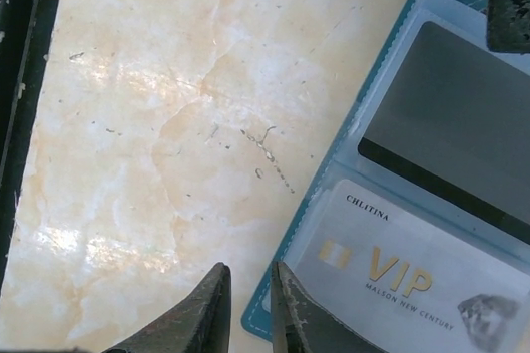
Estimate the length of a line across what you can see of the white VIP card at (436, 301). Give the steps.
True span ≈ 9.0 cm
Opposite edges: (311, 236), (514, 342)
Span in pixels = √((514 − 311)² + (342 − 236)²) = 229 px
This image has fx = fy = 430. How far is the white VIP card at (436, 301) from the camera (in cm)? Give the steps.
Depth = focal length × true span / span in pixels = 430 × 9.0 / 229 = 16.9 cm
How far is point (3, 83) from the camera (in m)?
0.17
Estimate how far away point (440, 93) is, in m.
0.16
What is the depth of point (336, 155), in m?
0.16
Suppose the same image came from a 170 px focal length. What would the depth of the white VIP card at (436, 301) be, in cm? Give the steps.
Depth = focal length × true span / span in pixels = 170 × 9.0 / 229 = 6.7 cm
